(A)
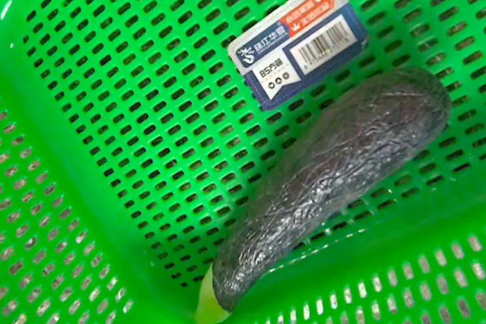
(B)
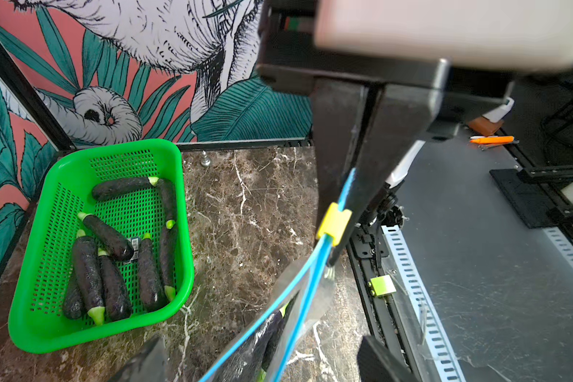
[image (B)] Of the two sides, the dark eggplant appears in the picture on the left.
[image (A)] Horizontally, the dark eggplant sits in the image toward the right.
